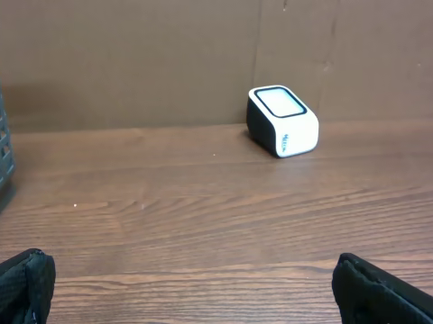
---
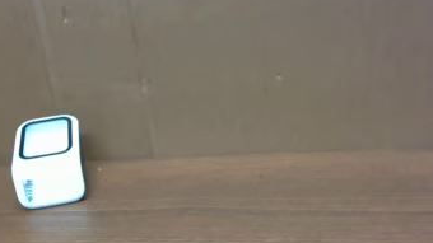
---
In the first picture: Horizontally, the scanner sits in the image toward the right.
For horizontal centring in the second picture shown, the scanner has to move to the right.
